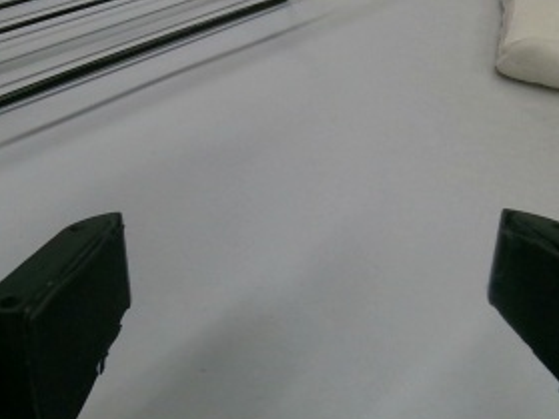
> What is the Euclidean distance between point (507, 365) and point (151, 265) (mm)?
123 millimetres
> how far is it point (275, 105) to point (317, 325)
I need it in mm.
111 millimetres
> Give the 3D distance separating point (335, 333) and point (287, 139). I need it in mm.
91 millimetres
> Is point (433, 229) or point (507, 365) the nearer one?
Point (507, 365)
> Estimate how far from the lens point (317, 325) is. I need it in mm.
145 millimetres
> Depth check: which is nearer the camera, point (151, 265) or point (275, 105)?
Point (151, 265)
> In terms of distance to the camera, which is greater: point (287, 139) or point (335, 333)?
Point (287, 139)
